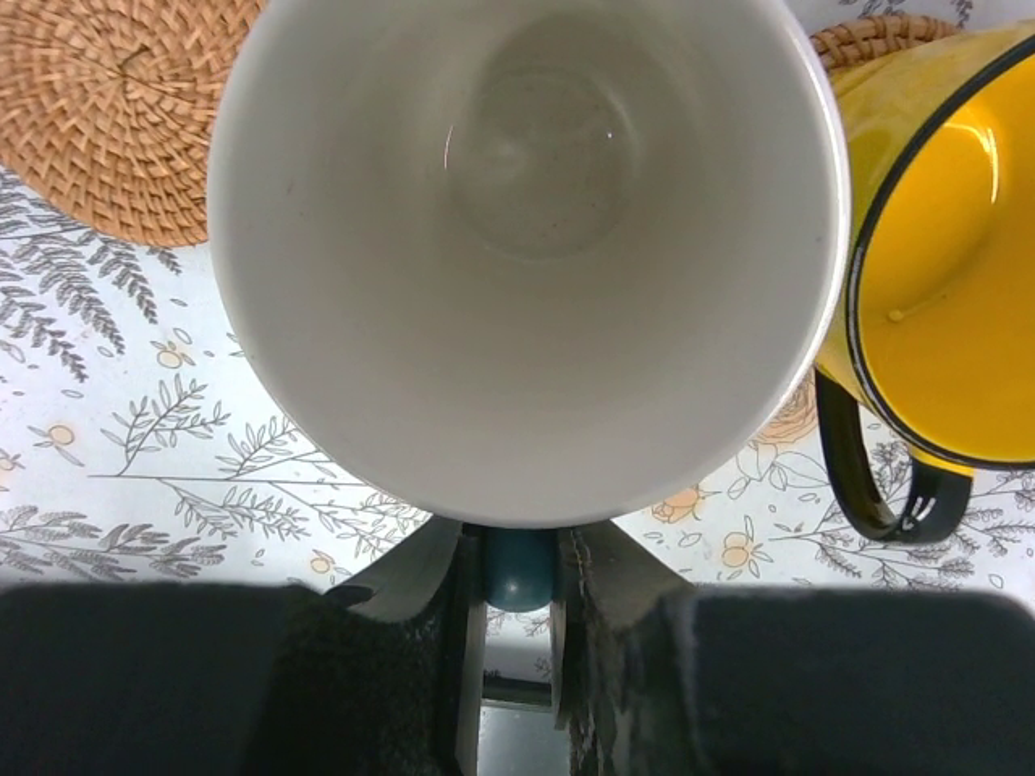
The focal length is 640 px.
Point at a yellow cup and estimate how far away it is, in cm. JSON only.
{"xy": [929, 343], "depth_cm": 18.3}
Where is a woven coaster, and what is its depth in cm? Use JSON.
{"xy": [109, 81], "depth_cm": 18.0}
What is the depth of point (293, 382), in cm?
8.5
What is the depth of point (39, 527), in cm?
25.0
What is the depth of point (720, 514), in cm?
25.0
